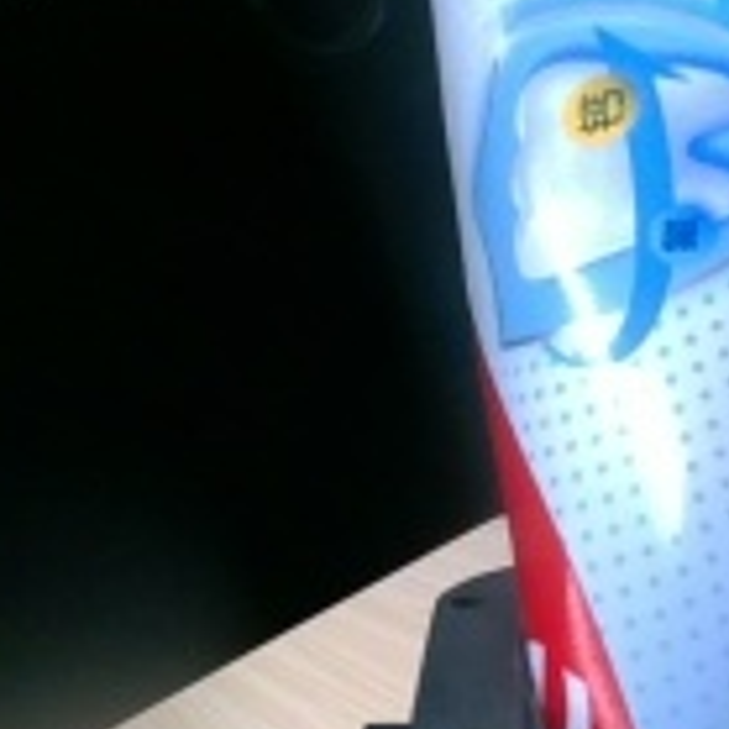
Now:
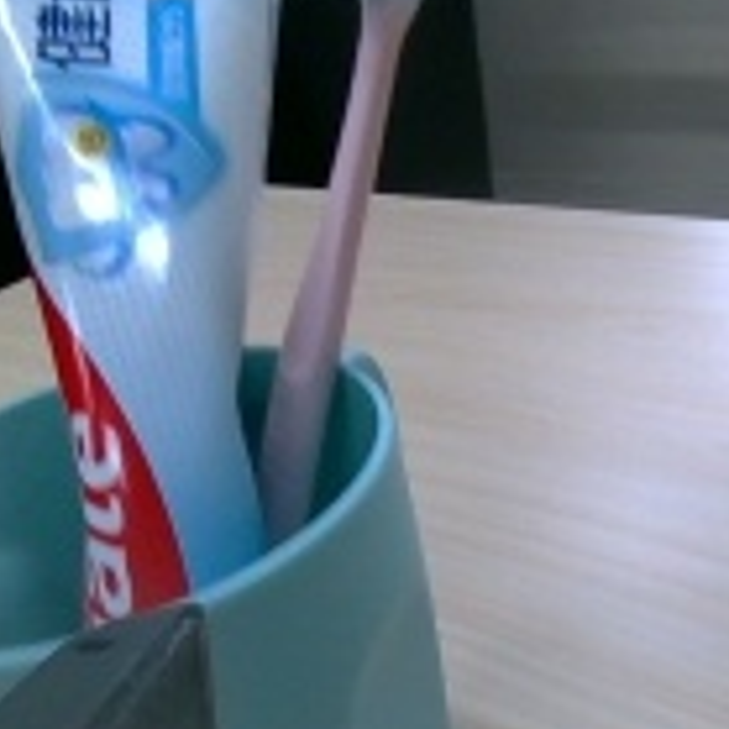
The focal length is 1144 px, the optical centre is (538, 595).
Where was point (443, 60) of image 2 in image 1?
hidden
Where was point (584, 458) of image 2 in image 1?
out of view
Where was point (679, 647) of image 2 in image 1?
out of view
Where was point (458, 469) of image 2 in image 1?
out of view
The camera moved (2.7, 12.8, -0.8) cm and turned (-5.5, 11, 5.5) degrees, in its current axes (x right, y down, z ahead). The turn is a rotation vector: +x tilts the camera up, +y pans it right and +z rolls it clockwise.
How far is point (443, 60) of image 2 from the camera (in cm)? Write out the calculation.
Match in image 1: hidden, so can't triangulate
Estimated depth ≈ 128.2 cm
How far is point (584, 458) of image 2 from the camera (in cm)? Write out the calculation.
Match in image 1: out of view, so can't triangulate
Estimated depth ≈ 35.3 cm
